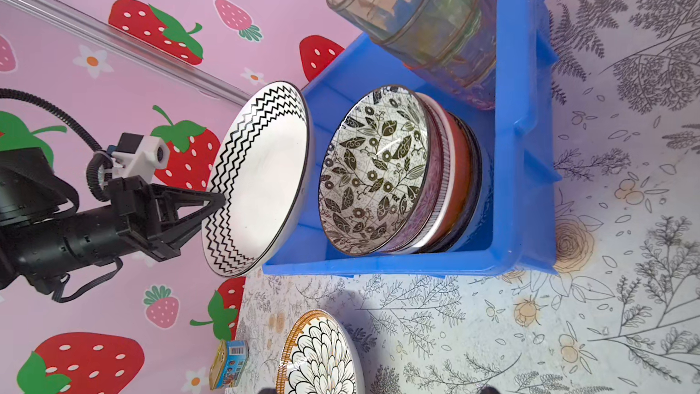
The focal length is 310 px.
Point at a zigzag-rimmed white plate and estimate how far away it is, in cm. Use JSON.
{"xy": [267, 151], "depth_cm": 38.7}
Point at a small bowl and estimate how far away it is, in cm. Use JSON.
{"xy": [374, 169], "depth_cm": 28.6}
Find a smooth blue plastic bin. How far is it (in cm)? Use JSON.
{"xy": [513, 242], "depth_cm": 16.3}
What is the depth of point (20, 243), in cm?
31.8
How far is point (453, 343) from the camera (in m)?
0.290
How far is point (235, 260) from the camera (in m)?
0.366
